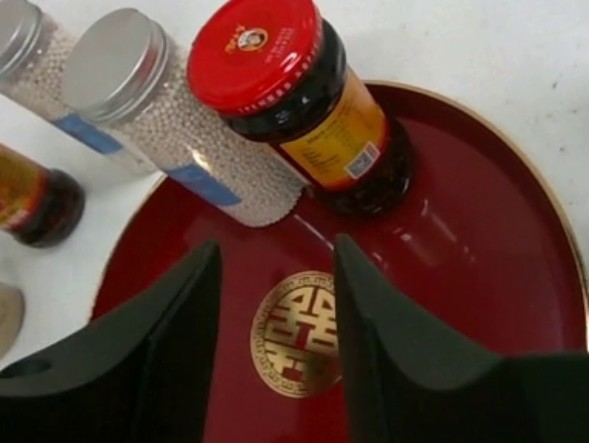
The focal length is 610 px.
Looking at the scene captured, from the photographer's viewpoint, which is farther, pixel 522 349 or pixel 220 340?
pixel 220 340

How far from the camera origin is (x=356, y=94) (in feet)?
0.919

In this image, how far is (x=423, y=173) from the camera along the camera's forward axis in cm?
34.5

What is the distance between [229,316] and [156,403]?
289 millimetres

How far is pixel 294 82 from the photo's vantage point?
243 millimetres

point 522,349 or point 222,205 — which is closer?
point 522,349

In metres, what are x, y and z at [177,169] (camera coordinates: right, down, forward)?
(-0.061, -0.027, 0.318)

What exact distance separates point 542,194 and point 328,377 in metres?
0.144

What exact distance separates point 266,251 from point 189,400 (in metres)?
0.266

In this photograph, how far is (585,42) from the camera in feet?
1.075

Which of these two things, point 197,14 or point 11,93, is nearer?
point 11,93

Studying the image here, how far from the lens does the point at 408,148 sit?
1.110 ft

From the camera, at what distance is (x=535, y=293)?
0.956 ft

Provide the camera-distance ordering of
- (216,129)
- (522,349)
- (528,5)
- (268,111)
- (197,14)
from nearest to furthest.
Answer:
(268,111) → (522,349) → (216,129) → (528,5) → (197,14)

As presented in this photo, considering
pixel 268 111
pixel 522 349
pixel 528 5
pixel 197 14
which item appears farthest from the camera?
pixel 197 14

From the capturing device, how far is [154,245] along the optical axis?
42.2 centimetres

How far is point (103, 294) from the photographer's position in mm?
408

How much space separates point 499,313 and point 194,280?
0.712 ft

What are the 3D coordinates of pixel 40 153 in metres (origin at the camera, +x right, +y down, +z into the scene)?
(-0.234, -0.063, 0.554)

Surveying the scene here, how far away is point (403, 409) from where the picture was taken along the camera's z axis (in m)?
0.057

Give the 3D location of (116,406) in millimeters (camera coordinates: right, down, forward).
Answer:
(-20, 21, 71)

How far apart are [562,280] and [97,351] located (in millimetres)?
252

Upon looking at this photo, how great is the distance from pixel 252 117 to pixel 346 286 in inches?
5.99
